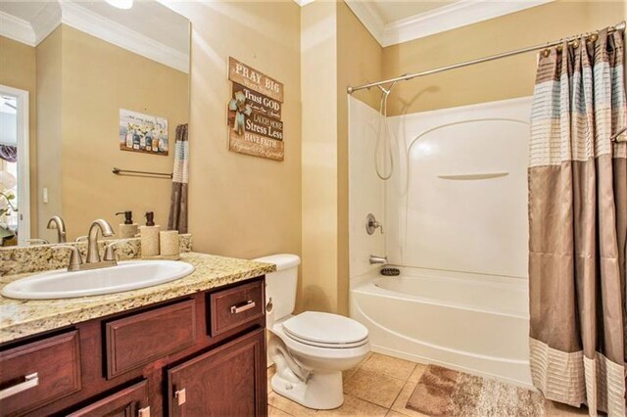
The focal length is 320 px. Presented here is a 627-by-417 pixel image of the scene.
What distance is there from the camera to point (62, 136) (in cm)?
116

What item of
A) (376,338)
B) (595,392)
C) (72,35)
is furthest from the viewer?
(376,338)

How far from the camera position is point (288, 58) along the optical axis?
7.44ft

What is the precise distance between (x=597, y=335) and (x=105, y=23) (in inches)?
104

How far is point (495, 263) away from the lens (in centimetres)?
252

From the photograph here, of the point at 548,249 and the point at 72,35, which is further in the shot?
the point at 548,249

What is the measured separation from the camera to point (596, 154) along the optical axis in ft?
5.23

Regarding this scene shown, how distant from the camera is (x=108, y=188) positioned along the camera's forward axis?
1.29 meters

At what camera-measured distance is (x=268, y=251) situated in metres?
2.09

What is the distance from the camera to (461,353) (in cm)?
200

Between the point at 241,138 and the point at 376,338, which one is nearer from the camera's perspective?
the point at 241,138

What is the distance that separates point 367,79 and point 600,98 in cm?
155

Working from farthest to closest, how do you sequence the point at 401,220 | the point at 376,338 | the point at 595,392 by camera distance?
the point at 401,220, the point at 376,338, the point at 595,392

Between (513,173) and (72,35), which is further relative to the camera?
(513,173)

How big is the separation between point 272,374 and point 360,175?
1.51m

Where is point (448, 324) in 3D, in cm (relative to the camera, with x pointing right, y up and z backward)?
(85, -73, -203)

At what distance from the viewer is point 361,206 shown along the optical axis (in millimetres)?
2541

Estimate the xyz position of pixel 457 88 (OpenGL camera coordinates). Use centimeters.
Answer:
(119, 100, -268)

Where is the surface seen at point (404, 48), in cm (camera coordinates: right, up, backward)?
(82, 144, -291)

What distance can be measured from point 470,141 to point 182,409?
261 cm

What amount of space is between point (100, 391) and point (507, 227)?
2.65 meters

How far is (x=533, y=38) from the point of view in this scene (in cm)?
244

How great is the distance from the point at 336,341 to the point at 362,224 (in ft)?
3.80
